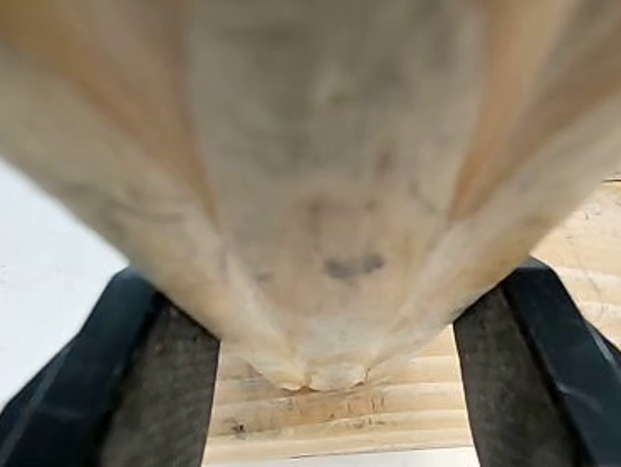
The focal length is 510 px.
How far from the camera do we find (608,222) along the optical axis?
188mm

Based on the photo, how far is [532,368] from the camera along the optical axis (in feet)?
0.199

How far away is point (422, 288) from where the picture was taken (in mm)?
67

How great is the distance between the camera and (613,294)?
0.551ft

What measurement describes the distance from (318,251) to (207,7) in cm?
2.8

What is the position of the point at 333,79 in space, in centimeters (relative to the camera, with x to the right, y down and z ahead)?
(0.2, -1.4, 4.7)

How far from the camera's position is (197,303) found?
0.068m

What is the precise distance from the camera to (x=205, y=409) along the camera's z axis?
7.9 centimetres

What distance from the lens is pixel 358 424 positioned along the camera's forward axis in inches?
4.92

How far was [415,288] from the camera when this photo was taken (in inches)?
2.62

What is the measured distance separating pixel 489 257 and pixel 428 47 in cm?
3.2

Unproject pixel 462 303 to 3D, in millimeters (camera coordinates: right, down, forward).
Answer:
(23, 10, 76)

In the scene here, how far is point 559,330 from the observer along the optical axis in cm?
6.3

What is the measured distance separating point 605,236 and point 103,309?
178 mm

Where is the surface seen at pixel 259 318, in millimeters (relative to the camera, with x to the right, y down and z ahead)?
(-7, 12, 71)
